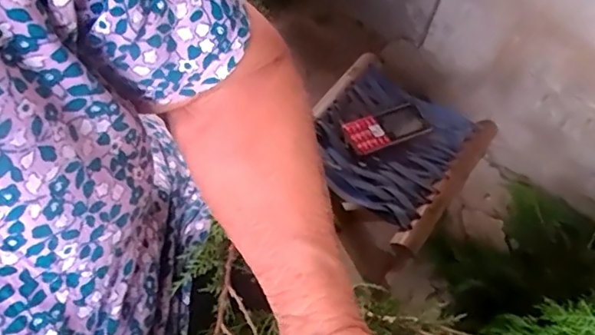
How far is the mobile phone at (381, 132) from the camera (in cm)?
75.7
